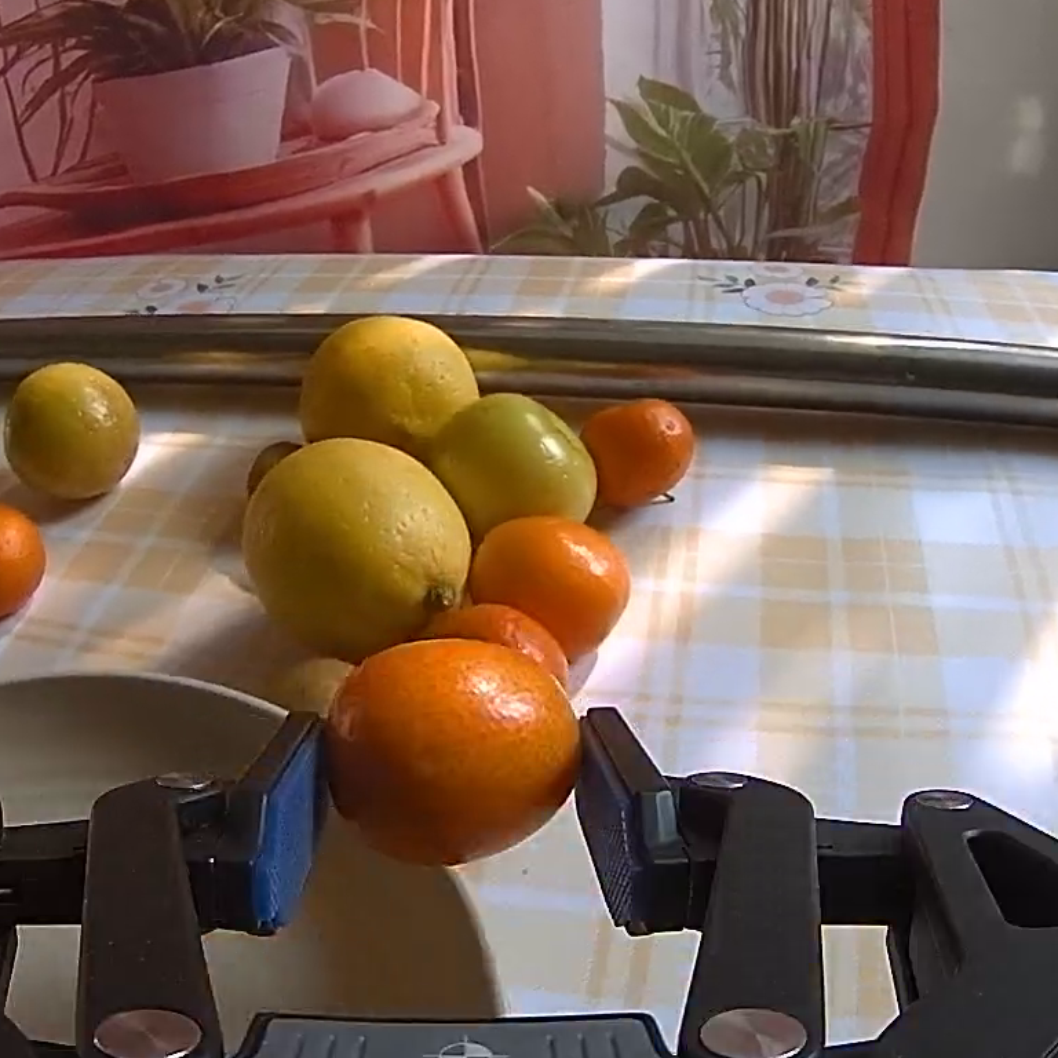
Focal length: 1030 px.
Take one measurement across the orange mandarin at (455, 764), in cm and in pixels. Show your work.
Actual span ≈ 2.9 cm
Opposite edges: (445, 640), (463, 862)
Apparent span = √((463 - 445)² + (862 - 640)²) = 223 px
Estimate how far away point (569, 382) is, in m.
0.352
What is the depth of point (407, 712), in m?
0.123
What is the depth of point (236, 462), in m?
0.356
